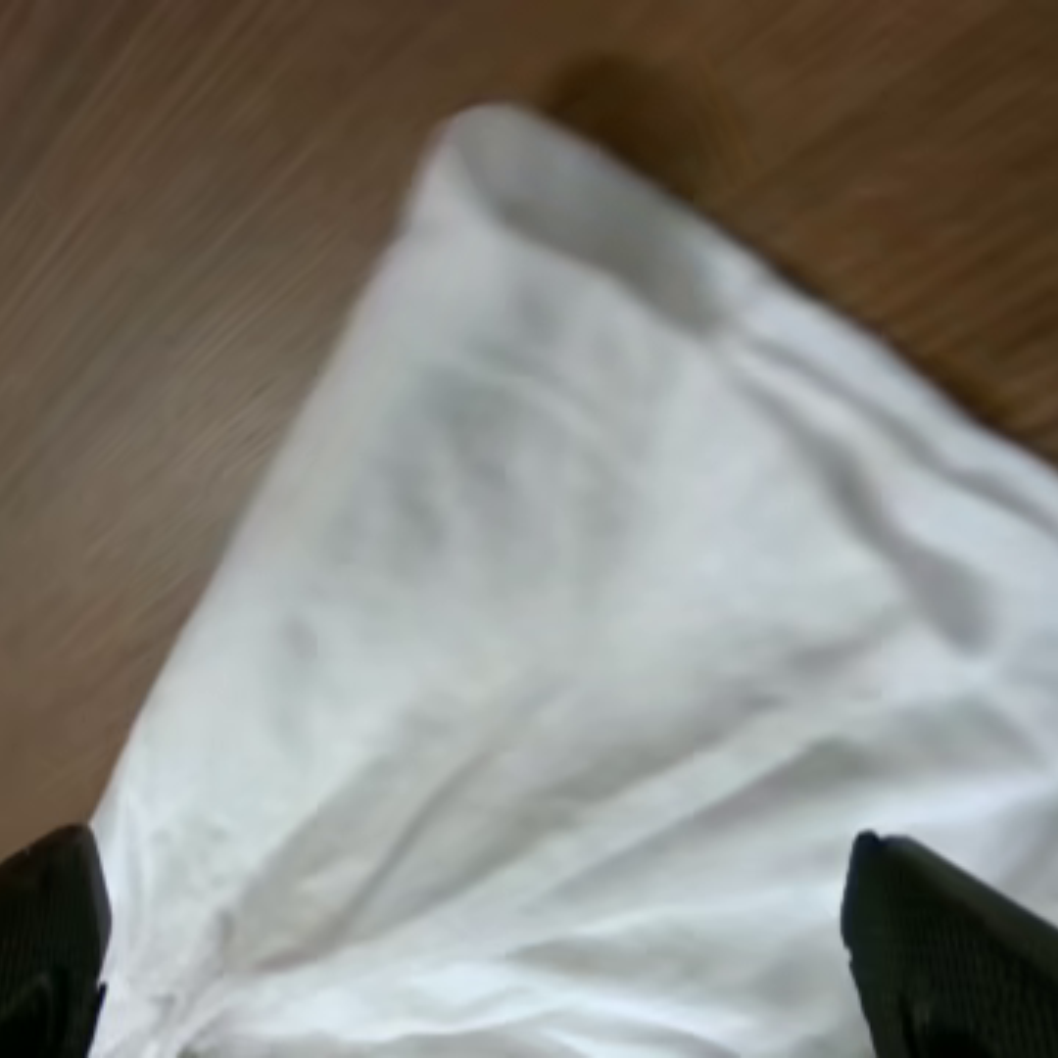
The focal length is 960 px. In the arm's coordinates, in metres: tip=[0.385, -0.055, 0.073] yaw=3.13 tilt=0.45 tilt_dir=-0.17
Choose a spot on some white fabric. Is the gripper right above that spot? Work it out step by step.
White fabric: at (659, 618)
Where the gripper would land: (706, 575)
Gap right in the picture ≈ -0.008 m
Gap up in the picture ≈ -0.010 m
Picture right, in the arm's axes = (cos(yaw), sin(yaw)) = (cos(3.13), sin(3.13)) = (-1.000, 0.012)
Picture up, in the arm's axes = (-sin(yaw), cos(yaw)) = (-0.012, -1.000)
Move = gap right × picture right + gap up × picture up = -0.008 × (-1.000, 0.012) + (-0.010) × (-0.012, -1.000) = (0.008, 0.010) m
New position = tip + move = (0.385, -0.055) + (0.008, 0.010) = (0.393, -0.045) m
Distance to move = √(0.008² + 0.010²) = 0.013 m
Lined up (within 0.02 m)? 0.013 < 0.02, so yes
